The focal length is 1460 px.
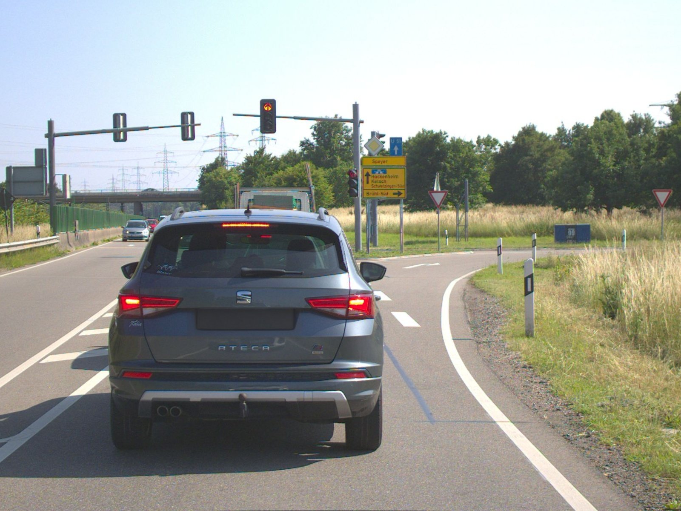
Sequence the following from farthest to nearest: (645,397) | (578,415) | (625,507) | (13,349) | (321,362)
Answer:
(13,349) > (645,397) > (578,415) > (321,362) > (625,507)

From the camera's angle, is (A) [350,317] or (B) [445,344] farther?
(B) [445,344]

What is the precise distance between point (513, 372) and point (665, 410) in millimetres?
3754

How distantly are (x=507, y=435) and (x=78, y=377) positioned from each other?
514 centimetres

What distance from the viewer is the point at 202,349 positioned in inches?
351

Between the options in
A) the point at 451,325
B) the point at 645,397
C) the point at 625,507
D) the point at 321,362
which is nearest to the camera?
the point at 625,507

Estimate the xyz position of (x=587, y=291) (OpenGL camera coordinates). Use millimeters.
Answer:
(4876, -703, -28921)

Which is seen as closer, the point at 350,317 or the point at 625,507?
the point at 625,507

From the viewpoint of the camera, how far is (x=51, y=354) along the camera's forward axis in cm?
1654

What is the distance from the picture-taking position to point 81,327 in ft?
67.7

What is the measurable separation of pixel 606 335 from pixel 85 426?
10.7 m

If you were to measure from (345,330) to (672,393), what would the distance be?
549 centimetres

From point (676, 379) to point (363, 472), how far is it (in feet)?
23.8

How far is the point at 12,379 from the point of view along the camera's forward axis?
13.8 metres

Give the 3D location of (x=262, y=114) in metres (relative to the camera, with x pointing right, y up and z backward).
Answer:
(-3.17, 5.72, -59.67)

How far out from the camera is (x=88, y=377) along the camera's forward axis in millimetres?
14283

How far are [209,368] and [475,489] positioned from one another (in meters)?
1.76

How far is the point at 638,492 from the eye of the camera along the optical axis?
8721 millimetres

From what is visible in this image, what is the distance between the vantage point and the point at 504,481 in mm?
8735

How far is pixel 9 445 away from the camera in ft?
32.6

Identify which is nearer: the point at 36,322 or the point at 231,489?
the point at 231,489

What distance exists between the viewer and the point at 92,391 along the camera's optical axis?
13.0 m

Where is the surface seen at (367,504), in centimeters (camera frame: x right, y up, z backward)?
(15, -135, -800)
